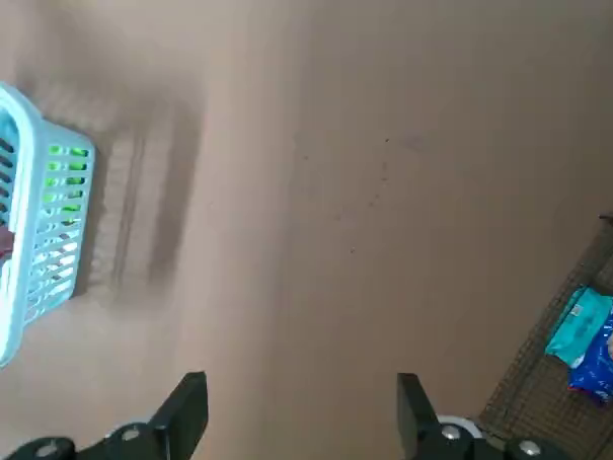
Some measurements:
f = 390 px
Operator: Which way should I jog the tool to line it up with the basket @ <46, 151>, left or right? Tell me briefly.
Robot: Relative to the end effector, the basket @ <46, 151> falls on the left.
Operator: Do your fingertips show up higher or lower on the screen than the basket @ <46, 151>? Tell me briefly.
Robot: The fingertips are lower in the photo.
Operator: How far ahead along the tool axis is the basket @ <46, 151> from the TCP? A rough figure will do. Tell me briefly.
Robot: The axial distance from the jaws to the basket @ <46, 151> is 10 in.
